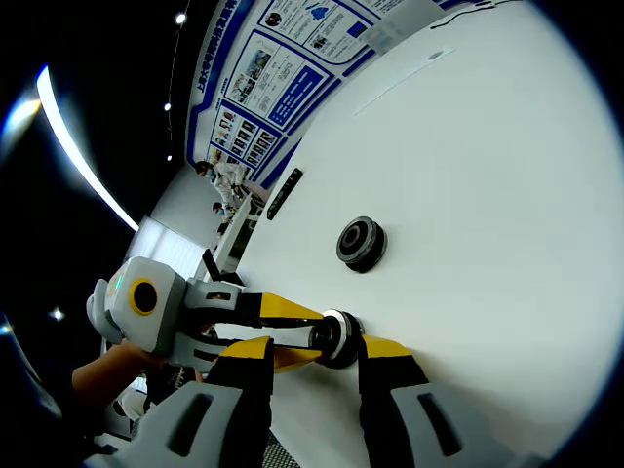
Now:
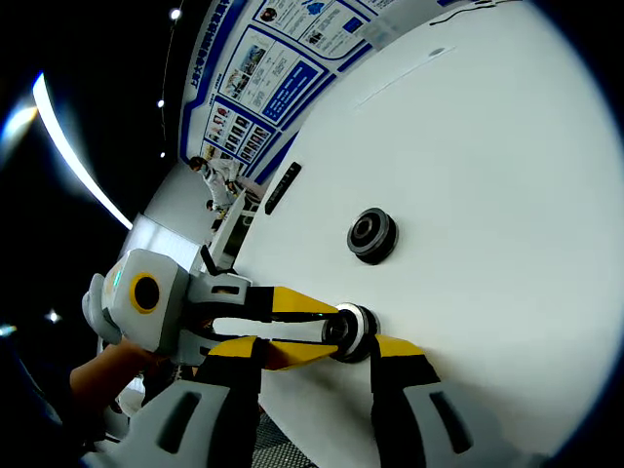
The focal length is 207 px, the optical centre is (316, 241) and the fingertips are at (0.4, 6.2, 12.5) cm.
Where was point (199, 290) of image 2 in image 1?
[195, 296]
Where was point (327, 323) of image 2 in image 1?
[313, 329]
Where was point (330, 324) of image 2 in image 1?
[315, 330]
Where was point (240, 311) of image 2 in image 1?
[231, 316]
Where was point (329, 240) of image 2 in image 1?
[321, 247]
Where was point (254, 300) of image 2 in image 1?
[244, 306]
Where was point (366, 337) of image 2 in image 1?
[349, 342]
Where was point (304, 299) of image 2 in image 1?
[290, 305]
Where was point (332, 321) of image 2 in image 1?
[318, 327]
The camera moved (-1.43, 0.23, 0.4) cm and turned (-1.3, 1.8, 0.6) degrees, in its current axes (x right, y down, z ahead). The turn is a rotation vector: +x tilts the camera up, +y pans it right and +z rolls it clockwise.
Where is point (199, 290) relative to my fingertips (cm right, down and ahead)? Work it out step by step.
In image 1: (195, 296)
Lens distortion: too large to triangulate
Estimated depth ≈ 14.9 cm
Right of the camera ≈ -9.7 cm
Down from the camera ≈ 4.0 cm
Offset = (right, down, depth) - fingertips = (-9.7, 4.0, 14.9) - (0.4, 6.2, 12.5) = (-10.1, -2.2, 2.4) cm
Is that point where the fingertips would close? no
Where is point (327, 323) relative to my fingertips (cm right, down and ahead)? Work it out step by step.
In image 1: (313, 329)
Lens distortion: small
Without the rotation = (313, 329) rotated by (1.3, -1.8, -0.6) degrees = (307, 324)
Shift in x = 307 - 327 = -20 px
Pixels from centre = 307 - 316 = -9 px
Depth = (focal length · move right - pixels from centre · move ahead) / shift = (207 · (-1.43) - (-9) · 0.4) / (-20) = (-296.01 - (-3.6)) / (-20) = -292.41 / (-20) = 14.6 cm
Right of the camera ≈ 0.8 cm
Down from the camera ≈ 6.1 cm
Offset = (right, down, depth) - fingertips = (0.8, 6.1, 14.6) - (0.4, 6.2, 12.5) = (0.4, -0.1, 2.1) cm
Is that point where the fingertips would close? no
